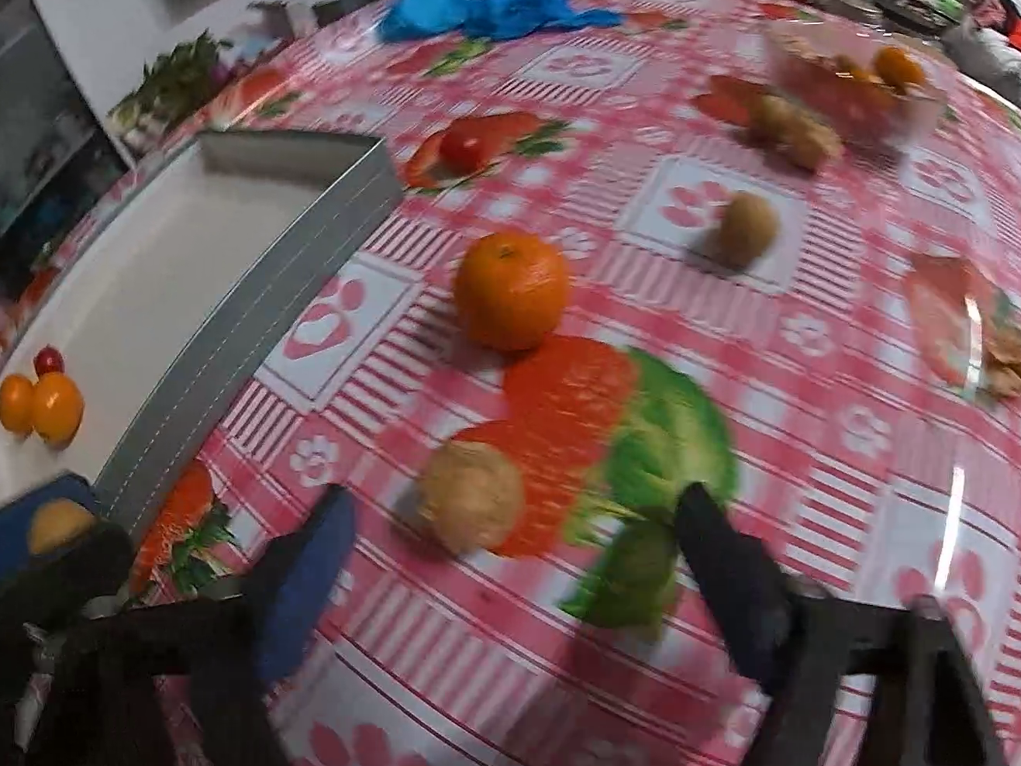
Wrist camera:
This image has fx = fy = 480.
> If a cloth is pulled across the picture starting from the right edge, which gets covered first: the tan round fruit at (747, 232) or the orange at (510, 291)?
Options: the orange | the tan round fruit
the tan round fruit
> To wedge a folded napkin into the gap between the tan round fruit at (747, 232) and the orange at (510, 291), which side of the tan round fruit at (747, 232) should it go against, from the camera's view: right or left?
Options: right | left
left
